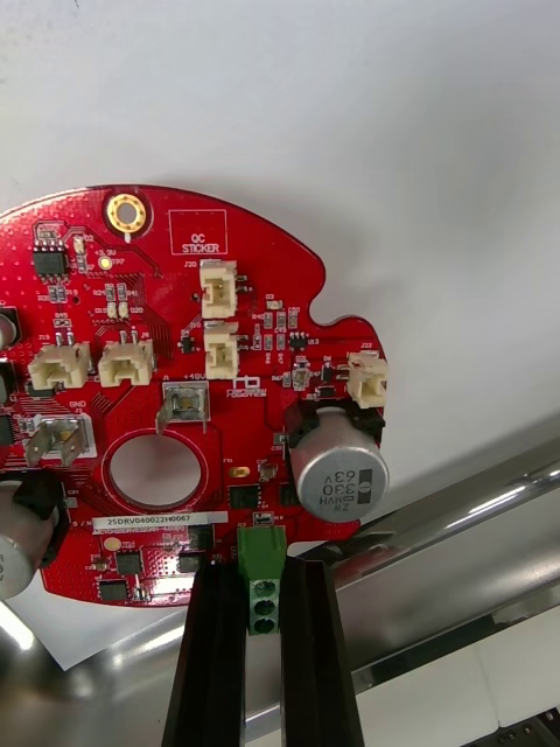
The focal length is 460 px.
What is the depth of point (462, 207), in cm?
10.1
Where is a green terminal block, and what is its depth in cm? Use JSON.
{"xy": [261, 558], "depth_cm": 9.6}
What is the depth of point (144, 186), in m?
0.074
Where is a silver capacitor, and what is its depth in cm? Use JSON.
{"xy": [337, 470], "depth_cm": 8.4}
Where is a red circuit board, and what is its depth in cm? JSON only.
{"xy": [160, 273], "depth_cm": 8.0}
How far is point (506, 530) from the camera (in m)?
0.126
